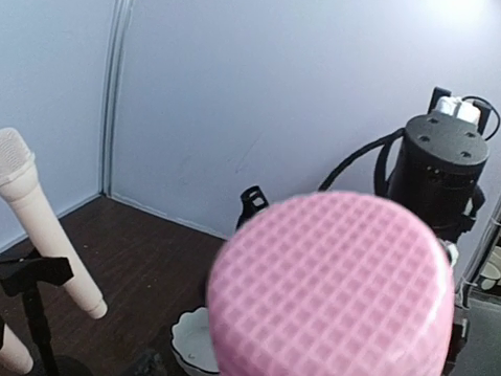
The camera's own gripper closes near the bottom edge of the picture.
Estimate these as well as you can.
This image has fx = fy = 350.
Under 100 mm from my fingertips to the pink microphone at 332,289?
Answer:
Yep
